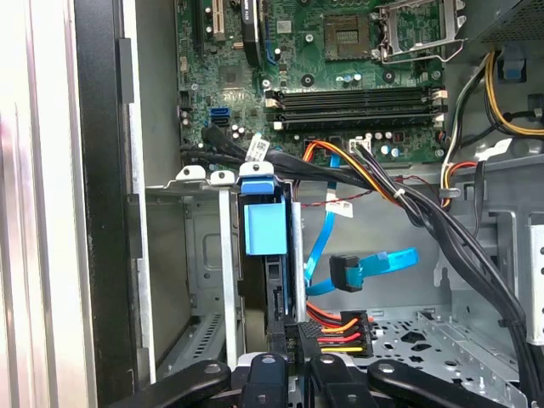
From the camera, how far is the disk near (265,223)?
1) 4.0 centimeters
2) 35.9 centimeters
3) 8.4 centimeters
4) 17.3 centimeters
4
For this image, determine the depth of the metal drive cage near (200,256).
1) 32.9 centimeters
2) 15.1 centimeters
1
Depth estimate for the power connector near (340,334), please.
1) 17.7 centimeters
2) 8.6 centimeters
1
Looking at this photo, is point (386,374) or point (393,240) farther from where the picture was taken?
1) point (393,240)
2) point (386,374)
1
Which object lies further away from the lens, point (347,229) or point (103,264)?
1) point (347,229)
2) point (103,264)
1
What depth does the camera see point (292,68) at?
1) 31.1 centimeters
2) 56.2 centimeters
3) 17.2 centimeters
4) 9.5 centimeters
1
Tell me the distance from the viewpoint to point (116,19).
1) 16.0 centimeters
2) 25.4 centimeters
1
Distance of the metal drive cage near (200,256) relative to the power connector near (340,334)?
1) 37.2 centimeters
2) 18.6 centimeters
2
